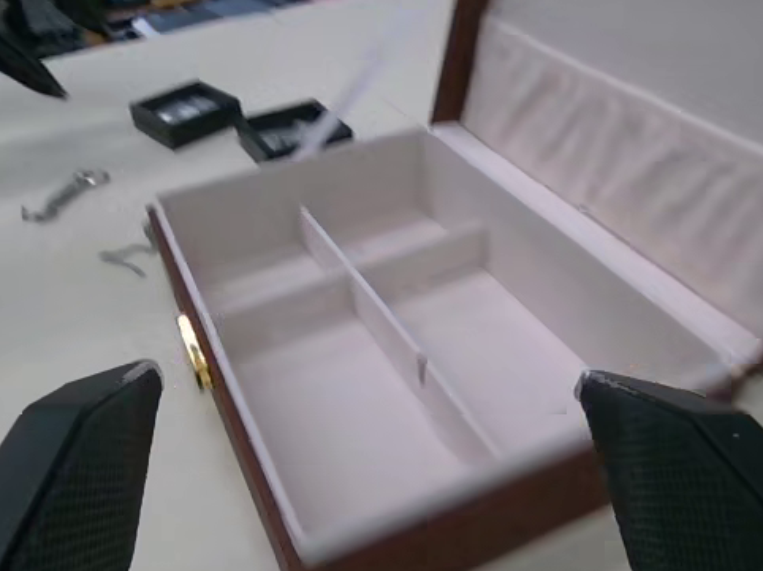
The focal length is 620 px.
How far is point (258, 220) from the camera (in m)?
0.351
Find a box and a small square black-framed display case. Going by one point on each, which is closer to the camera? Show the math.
Box: at (387, 445), depth ~ 26.1 cm
Small square black-framed display case: at (271, 133), depth ~ 48.6 cm
Compare the depths: 26.1 < 48.6
Answer: box
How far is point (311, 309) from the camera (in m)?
0.309
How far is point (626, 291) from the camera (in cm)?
25.2
